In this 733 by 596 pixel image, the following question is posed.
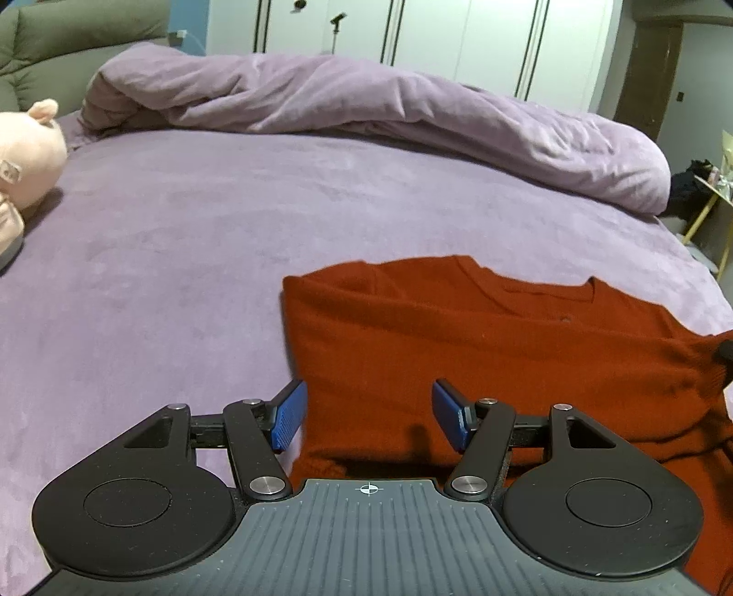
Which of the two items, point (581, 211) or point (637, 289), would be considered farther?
point (581, 211)

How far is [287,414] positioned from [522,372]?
174 millimetres

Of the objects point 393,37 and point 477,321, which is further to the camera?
point 393,37

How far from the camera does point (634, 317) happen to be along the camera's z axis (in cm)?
29.7

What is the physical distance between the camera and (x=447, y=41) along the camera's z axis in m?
1.448

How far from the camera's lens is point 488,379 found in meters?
0.210

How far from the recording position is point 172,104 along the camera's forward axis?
1.987 feet

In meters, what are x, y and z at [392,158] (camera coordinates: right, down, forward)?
(0.043, -0.258, 0.576)

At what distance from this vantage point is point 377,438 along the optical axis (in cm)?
15.2

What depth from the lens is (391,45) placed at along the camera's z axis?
152.6 cm

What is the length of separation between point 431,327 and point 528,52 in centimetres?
200.8

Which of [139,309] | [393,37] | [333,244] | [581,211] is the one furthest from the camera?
[393,37]

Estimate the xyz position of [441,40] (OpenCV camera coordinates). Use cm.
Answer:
(40.7, -145.3, 145.3)

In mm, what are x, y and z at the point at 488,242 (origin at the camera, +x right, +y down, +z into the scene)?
(143, -71, 383)

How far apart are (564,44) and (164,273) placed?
217.3 cm

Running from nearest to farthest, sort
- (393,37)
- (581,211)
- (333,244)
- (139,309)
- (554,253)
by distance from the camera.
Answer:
(139,309) < (333,244) < (554,253) < (581,211) < (393,37)

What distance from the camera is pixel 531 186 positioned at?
591 mm

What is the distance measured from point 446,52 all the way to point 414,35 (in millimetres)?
200

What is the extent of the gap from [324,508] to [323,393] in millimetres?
135

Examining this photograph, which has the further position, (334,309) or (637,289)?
(637,289)

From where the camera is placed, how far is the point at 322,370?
0.203 metres

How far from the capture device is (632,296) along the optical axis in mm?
323

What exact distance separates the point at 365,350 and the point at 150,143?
0.692m
